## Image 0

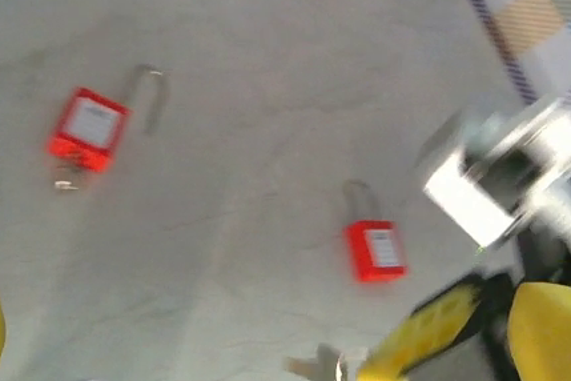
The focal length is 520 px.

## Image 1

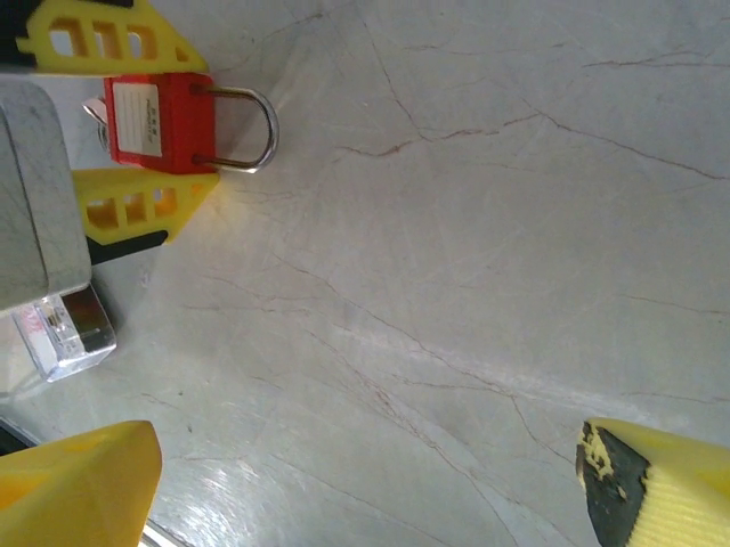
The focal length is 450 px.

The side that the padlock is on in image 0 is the right.
